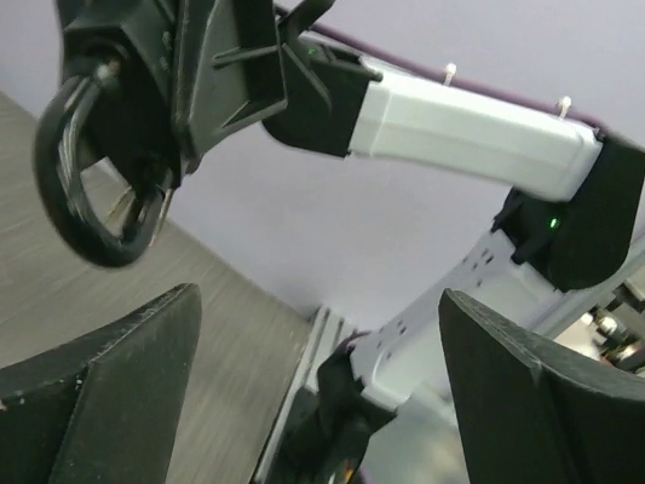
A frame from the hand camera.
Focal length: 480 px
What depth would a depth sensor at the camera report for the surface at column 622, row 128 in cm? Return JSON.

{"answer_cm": 63.9}

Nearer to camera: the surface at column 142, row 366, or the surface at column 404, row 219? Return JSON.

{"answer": "surface at column 142, row 366"}

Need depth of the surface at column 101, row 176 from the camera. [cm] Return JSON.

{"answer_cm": 72.2}

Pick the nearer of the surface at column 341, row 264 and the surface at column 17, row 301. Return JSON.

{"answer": "surface at column 17, row 301"}

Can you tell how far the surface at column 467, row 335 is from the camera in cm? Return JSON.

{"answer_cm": 11.9}

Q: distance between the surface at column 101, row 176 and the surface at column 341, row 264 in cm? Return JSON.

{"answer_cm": 40.2}

